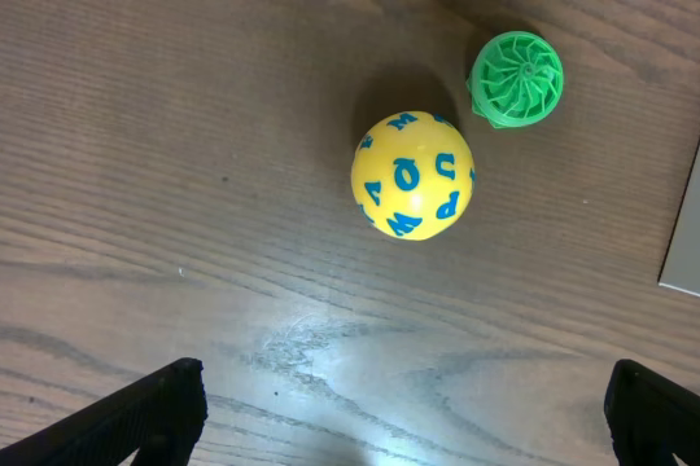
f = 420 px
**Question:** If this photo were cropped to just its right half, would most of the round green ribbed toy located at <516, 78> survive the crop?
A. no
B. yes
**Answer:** B

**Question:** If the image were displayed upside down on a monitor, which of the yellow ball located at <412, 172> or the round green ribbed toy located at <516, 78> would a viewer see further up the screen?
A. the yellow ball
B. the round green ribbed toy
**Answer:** A

